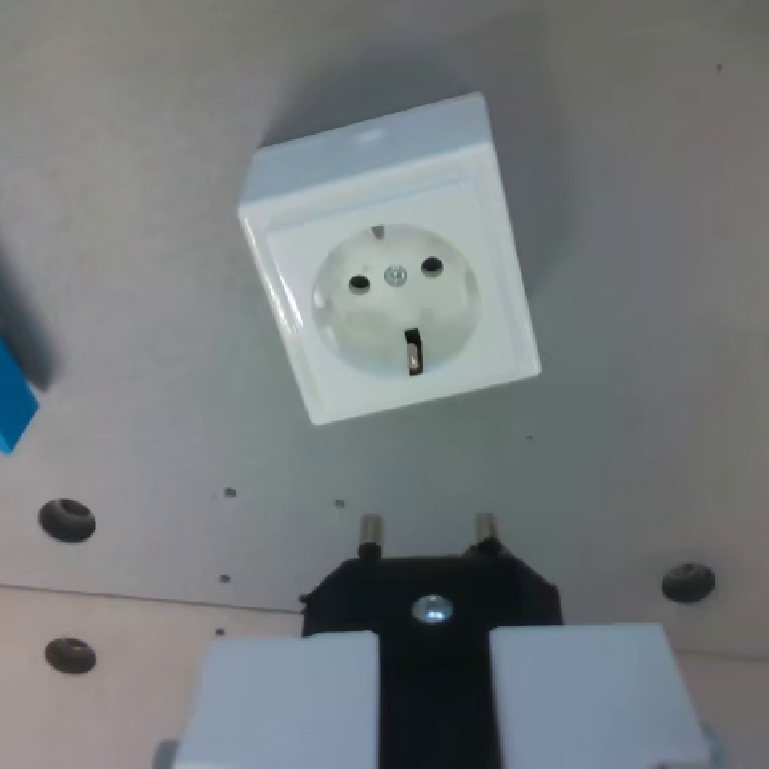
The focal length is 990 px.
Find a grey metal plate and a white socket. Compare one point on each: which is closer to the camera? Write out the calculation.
Grey metal plate: pixel (712, 159), depth ≈ 26.6 cm
White socket: pixel (377, 220), depth ≈ 22.3 cm
Compare the depths: 22.3 < 26.6
Closer to the camera: white socket
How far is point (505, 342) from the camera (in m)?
0.24
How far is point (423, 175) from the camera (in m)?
0.22
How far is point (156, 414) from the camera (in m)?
0.31
